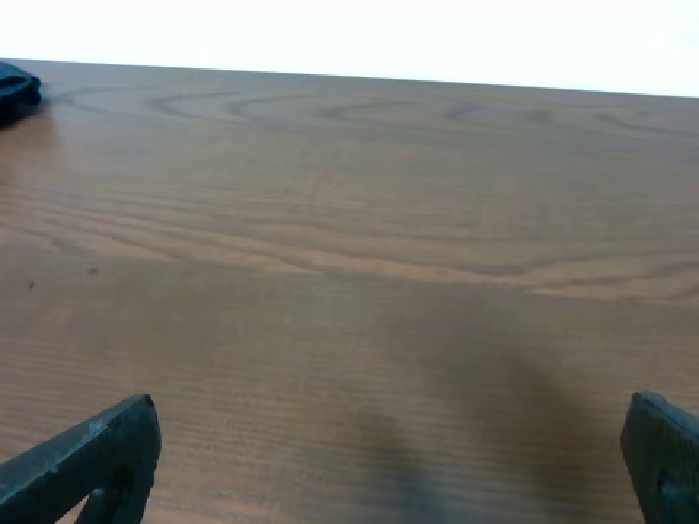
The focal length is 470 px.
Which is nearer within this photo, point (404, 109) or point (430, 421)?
point (430, 421)

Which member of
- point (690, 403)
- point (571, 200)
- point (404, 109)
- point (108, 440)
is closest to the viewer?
point (108, 440)

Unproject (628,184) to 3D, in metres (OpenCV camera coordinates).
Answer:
(0.248, -0.069, 0.399)

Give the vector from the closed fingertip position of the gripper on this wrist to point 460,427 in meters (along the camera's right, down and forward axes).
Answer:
(0.051, 0.052, 0.148)

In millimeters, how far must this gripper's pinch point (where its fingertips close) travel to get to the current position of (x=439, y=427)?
163

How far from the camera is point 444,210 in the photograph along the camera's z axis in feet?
1.243

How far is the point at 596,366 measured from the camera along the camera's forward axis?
0.265 m

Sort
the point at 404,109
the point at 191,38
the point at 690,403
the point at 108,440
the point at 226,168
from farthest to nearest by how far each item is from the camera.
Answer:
the point at 191,38, the point at 404,109, the point at 226,168, the point at 690,403, the point at 108,440

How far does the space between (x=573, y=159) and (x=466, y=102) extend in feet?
0.483

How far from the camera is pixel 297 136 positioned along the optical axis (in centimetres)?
47.4

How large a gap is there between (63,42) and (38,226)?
368 mm

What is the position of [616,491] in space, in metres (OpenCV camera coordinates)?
(0.128, 0.109, 0.214)

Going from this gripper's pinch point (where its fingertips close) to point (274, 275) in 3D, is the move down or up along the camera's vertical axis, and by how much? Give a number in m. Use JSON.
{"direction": "up", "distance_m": 0.025}

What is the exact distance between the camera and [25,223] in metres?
0.383

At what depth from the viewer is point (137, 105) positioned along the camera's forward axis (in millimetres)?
533

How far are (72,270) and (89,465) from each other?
305 millimetres

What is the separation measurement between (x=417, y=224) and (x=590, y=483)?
0.211 m

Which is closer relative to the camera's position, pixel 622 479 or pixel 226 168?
pixel 622 479

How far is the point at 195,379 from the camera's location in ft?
0.897

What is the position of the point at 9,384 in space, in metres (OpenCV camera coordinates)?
(-0.188, 0.068, 0.277)

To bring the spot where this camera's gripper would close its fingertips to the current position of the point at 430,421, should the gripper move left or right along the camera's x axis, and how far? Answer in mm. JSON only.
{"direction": "right", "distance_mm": 35}

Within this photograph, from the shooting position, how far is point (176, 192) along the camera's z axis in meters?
0.407

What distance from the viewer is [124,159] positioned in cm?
44.9

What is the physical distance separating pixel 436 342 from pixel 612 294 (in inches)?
5.09

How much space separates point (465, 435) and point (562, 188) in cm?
25.3

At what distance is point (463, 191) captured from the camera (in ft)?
1.302
